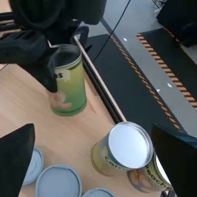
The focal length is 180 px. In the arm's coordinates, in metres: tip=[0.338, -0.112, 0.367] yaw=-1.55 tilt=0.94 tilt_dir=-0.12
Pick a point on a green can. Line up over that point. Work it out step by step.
Green can: at (68, 82)
Spot straight below the gripper: (64, 176)
Error right in the picture ≈ -0.007 m (measured parallel to the ground, though from here the point appears right of the landing spot)
Error up in the picture ≈ 0.118 m
Picture right, in the arm's axes = (cos(yaw), sin(yaw)) = (cos(-1.55), sin(-1.55)) = (0.021, -1.000)
Picture up, in the arm's axes = (-sin(yaw), cos(yaw)) = (1.000, 0.021)
Move = error right · picture right + error up · picture up = -0.007 · (0.021, -1.000) + 0.118 · (1.000, 0.021) = (0.118, 0.009) m
New position = tip + move = (0.338, -0.112) + (0.118, 0.009) = (0.456, -0.103) m
Distance to move = √(0.118² + 0.009²) = 0.118 m
Lined up already (within 0.02 m)? 0.118 ≥ 0.02, so no
